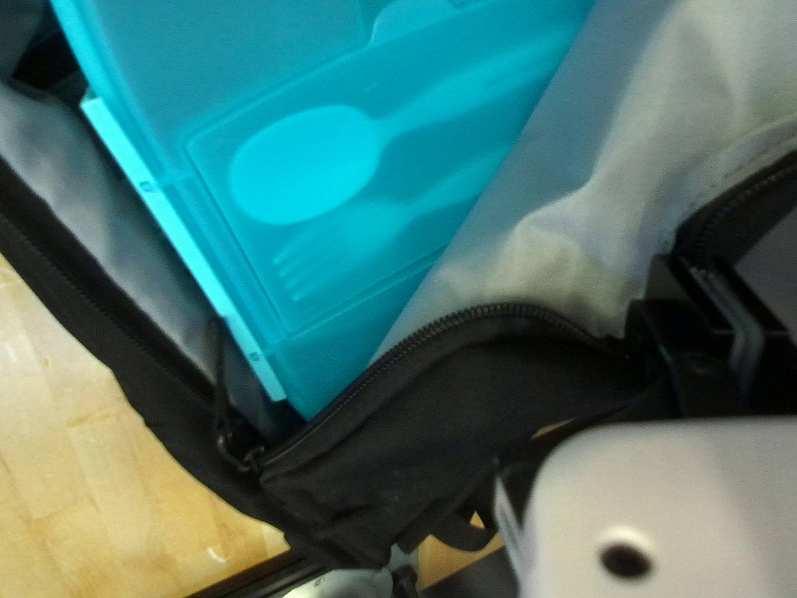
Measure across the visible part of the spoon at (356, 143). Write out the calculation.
True size ≈ 12.9 cm
Endpoints: (233, 195), (559, 58)
Apparent size = sqrt((559 - 233)^2 + (195 - 58)^2) = 354 px
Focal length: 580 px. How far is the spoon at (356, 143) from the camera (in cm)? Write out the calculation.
Distance = focal length * true size / apparent size = 580 * 12.9 / 354 = 21.1 cm
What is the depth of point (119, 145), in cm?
16.6
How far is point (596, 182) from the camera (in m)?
0.171
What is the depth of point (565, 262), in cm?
17.8
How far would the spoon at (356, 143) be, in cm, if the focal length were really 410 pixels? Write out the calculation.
Distance = focal length * true size / apparent size = 410 * 12.9 / 354 = 14.9 cm
